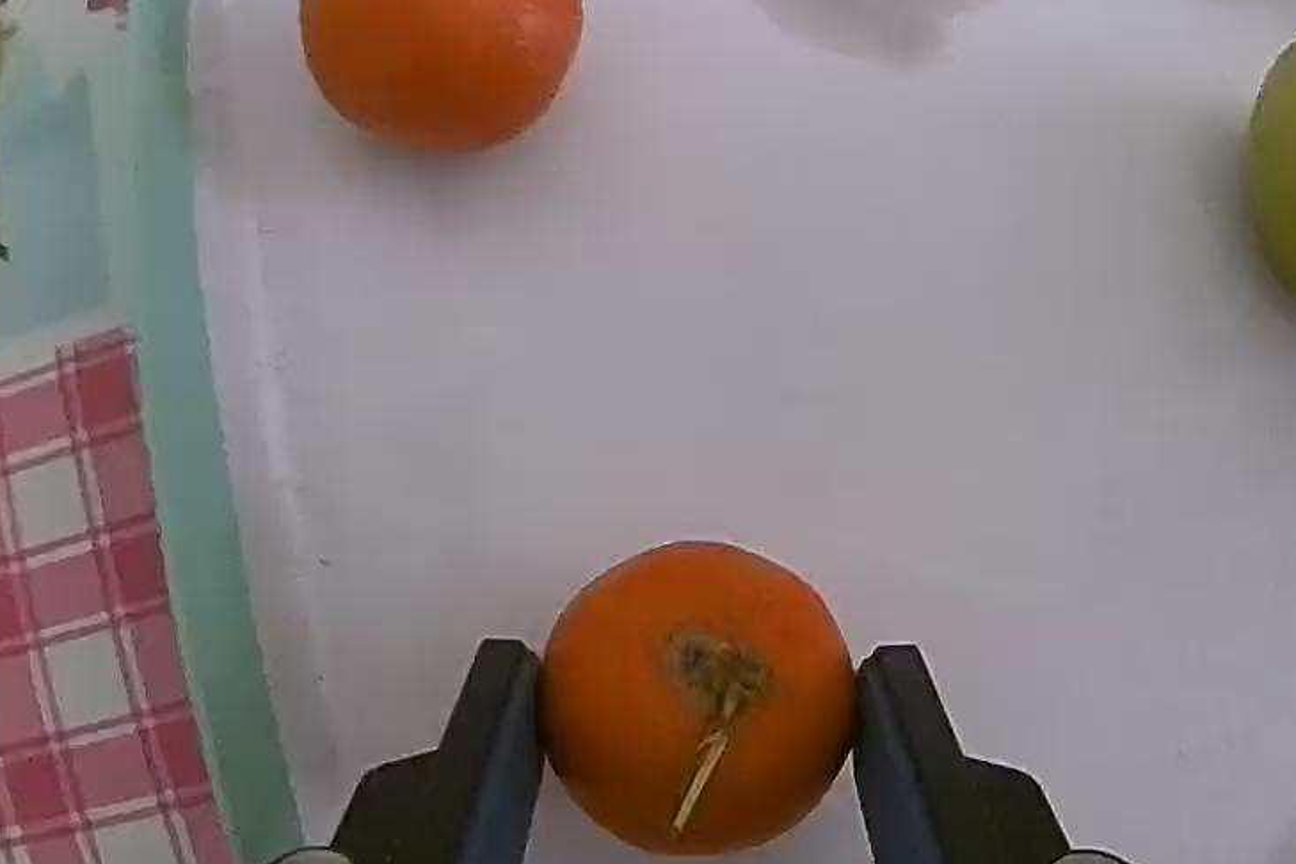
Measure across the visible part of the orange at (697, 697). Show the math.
Real size ≈ 3.4 cm
Opposite edges: (697, 541), (697, 854)
Size in pixels = 854 - 541 = 313 px
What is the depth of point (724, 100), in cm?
16.1
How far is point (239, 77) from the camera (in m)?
0.156
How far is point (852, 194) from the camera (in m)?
0.159
